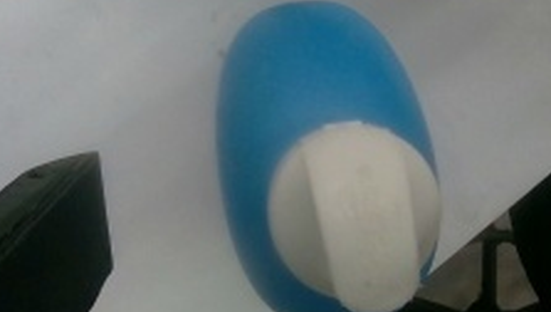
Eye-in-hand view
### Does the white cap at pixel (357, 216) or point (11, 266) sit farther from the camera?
The white cap at pixel (357, 216) is more distant.

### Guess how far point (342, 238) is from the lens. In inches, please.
Somewhere near 3.6 inches.

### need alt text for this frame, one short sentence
A blue bottle with a white cap on a pale surface, with dark gripper parts at the edges.

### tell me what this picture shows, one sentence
A slightly blurry wrist-camera view of a blue bottle with a white cap on a whitish surface, with dark gripper parts at the left and right edges.

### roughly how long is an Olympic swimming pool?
An Olympic swimming pool is 50 metres long.

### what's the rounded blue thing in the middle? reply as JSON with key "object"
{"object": "bottle"}

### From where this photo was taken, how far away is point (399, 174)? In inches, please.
About 3.7 inches.

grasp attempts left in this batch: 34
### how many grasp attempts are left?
34 grasp attempts

